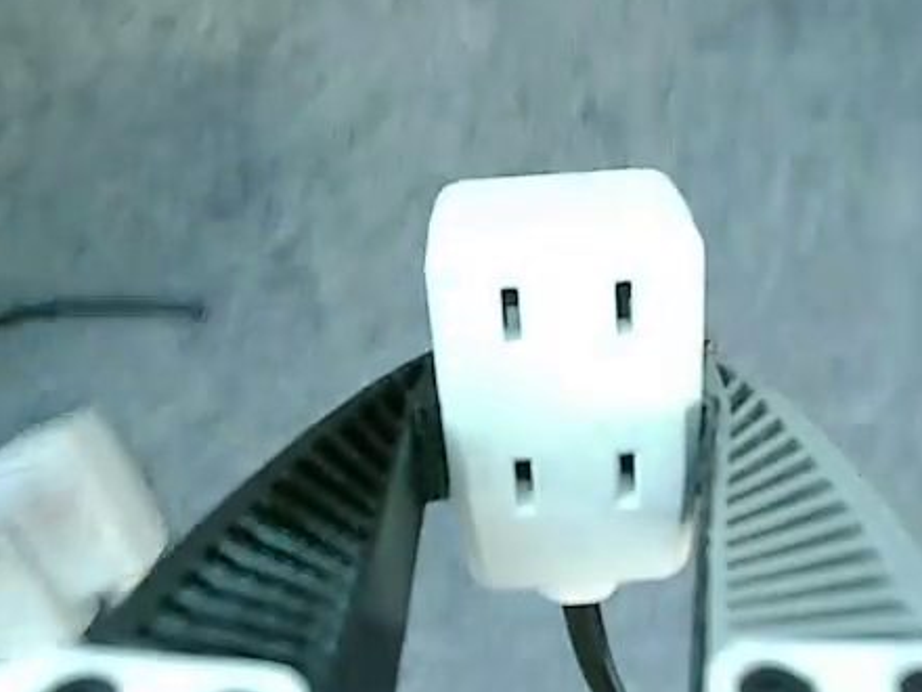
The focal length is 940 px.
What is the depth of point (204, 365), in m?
0.261
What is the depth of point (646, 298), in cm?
11.2
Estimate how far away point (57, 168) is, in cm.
25.2
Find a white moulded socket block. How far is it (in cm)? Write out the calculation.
Location: (564, 363)
Endpoints: (438, 386), (700, 386)
Span in pixels = 700 - 438 = 262 px
Real span ≈ 3.2 cm
Depth = focal length × real span / span in pixels = 940 × 3.2 / 262 = 11.5 cm
